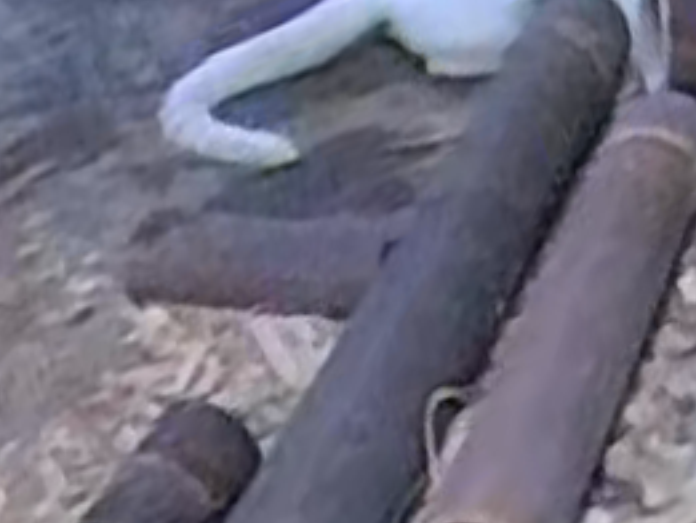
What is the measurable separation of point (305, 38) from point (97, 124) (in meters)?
0.132

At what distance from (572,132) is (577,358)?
0.208 meters

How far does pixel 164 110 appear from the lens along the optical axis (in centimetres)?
110.7

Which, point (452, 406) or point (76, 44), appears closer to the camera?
point (452, 406)

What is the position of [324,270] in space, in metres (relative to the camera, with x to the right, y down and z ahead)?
(-0.012, 0.005, 0.973)

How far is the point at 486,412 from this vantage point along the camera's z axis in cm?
85.0

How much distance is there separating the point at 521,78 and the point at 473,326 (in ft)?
0.695

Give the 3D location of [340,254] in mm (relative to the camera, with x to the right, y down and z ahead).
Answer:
(-4, -3, 981)

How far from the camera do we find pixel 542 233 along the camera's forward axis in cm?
98.3

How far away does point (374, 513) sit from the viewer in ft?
2.552

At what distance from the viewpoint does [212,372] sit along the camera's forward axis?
0.925 m

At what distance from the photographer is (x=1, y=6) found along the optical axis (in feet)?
3.931

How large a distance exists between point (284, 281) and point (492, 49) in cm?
21.5

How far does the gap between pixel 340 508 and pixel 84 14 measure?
0.501m

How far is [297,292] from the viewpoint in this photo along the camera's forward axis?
3.162 feet

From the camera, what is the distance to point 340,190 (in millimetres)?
1028

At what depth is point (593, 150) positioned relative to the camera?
1.027 metres

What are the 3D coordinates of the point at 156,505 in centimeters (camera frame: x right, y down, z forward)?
(-8.1, 10.3, 79.0)

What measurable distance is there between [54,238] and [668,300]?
1.071ft
